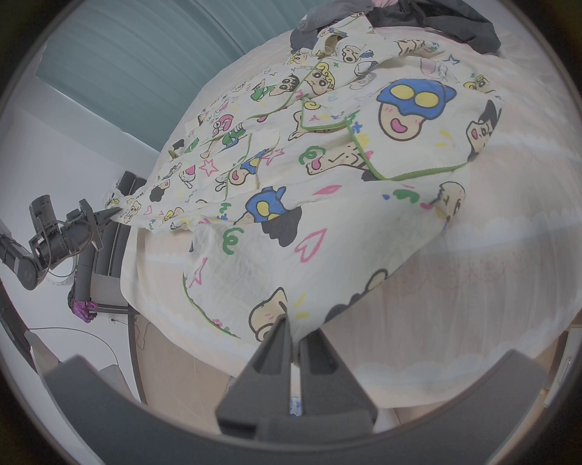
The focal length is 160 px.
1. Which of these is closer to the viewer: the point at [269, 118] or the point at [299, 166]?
the point at [299, 166]
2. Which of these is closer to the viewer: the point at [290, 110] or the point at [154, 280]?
the point at [290, 110]
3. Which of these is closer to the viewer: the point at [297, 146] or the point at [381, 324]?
the point at [381, 324]
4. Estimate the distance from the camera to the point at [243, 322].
96 mm
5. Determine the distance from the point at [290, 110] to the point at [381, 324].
217 mm
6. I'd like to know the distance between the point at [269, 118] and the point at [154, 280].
300 mm
